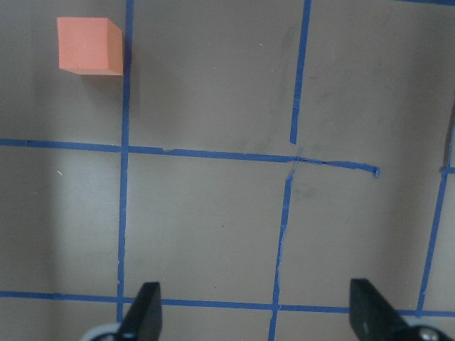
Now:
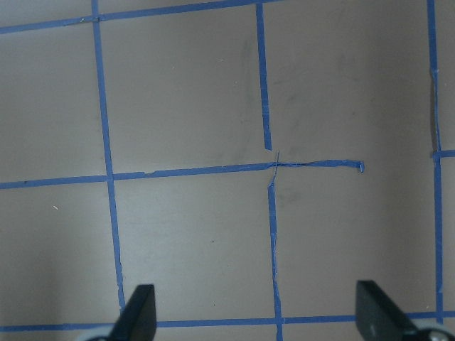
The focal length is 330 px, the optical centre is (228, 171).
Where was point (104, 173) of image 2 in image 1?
[119, 144]
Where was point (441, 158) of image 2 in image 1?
[448, 174]
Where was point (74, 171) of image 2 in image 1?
[85, 137]
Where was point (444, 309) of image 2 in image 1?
[423, 309]
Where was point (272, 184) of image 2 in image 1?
[291, 178]
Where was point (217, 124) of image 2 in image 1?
[245, 110]
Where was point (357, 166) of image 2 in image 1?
[374, 171]
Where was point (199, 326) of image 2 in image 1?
[197, 306]
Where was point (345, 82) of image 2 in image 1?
[377, 89]
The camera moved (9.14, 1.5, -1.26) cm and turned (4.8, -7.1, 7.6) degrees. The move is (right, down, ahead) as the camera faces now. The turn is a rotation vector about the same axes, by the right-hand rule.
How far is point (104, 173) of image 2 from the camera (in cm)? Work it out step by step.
Match in image 1: (119, 144)
Lens distortion: small
Corrected for the turn = (119, 144) rotated by (-4.8, 7.1, -7.6) degrees = (162, 184)
Parallax in x = 162 - 104 = 58 px
Pixels from centre = 162 - 228 = -66 px
Depth = (focal length * move right - pixels from centre * move ahead) / parallax = (330 * 9.14 - (-66) * (-1.26)) / 58 = (3016.2 - 83.16) / 58 = 2933.04 / 58 = 50.6 cm
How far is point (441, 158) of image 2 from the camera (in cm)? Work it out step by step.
Match in image 1: (448, 174)
Lens distortion: small
Corrected for the turn = (448, 174) rotated by (-4.8, 7.1, -7.6) degrees = (513, 168)
Parallax in x = 513 - 441 = 72 px
Pixels from centre = 513 - 228 = 285 px
Depth = (focal length * move right - pixels from centre * move ahead) / parallax = (330 * 9.14 - 285 * (-1.26)) / 72 = (3016.2 - (-359.1)) / 72 = 3375.3 / 72 = 46.9 cm
